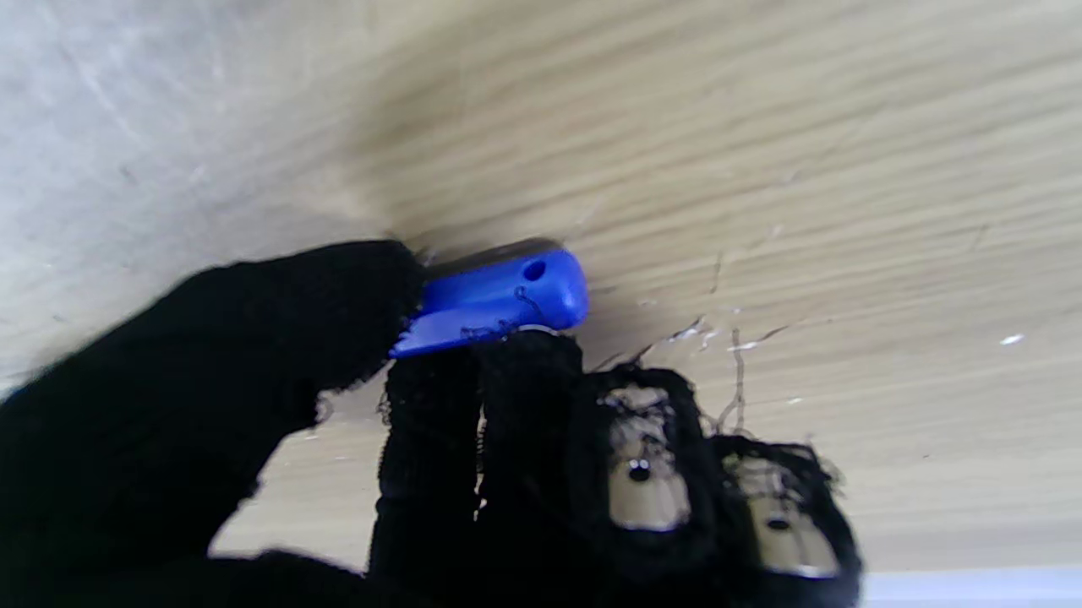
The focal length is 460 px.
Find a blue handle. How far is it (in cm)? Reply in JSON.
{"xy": [520, 292], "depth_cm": 8.5}
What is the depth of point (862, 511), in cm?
22.6
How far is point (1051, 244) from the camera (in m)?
0.08
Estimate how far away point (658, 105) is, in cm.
6.3
